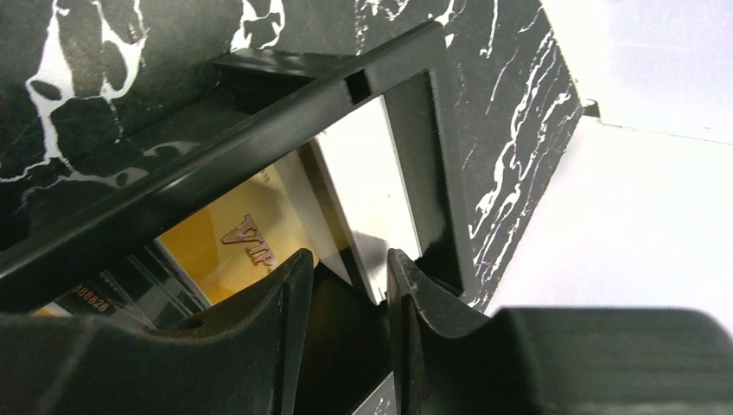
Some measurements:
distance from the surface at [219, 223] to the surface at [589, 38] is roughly 333 millimetres
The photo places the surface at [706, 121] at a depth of 338 millimetres.
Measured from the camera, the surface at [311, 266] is 136 millimetres away.
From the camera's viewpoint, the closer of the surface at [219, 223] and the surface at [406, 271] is the surface at [406, 271].
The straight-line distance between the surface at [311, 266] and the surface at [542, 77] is 270 millimetres.
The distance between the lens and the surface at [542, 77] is 306 millimetres.
